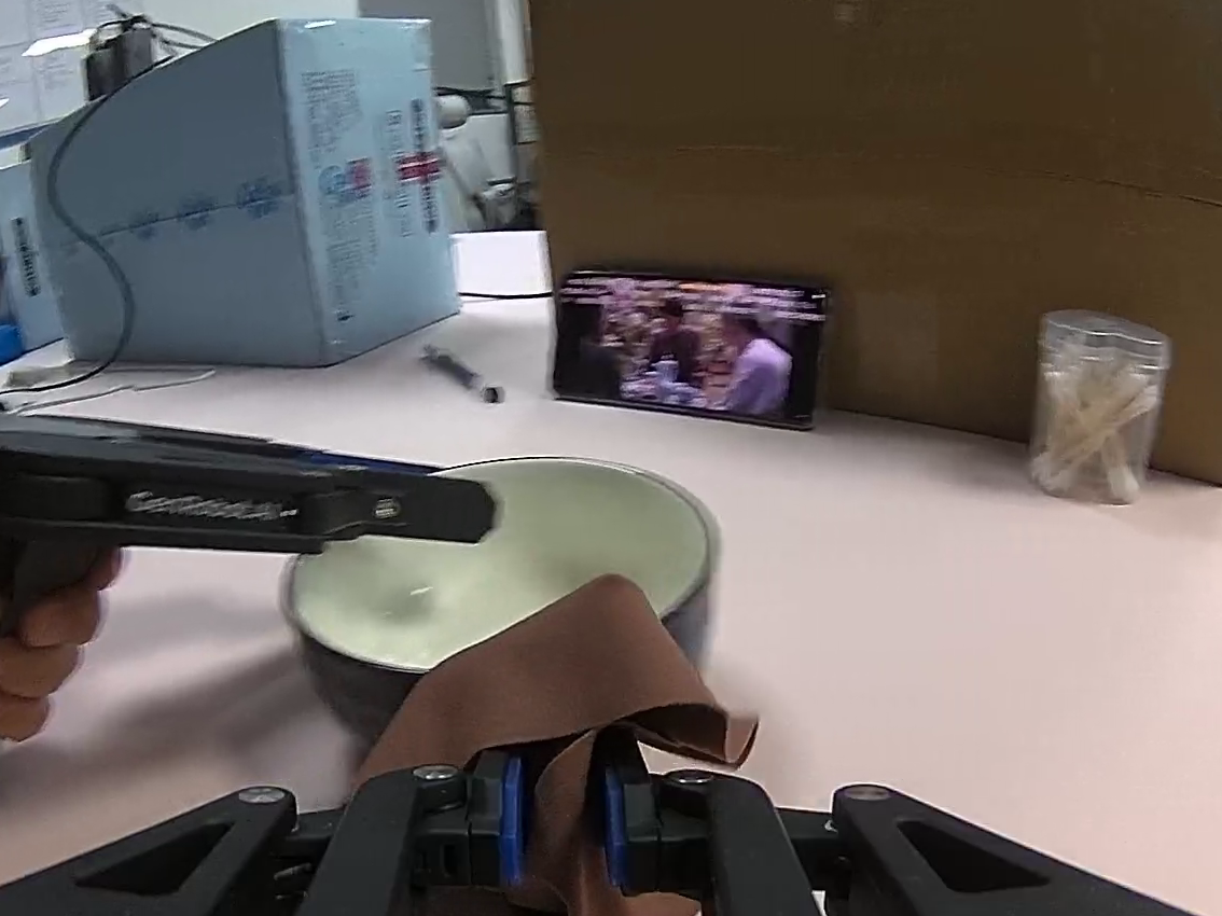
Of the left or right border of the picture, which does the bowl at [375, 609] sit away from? Right
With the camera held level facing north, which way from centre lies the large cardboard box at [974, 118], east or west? East
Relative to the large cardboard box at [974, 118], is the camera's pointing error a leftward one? Yes
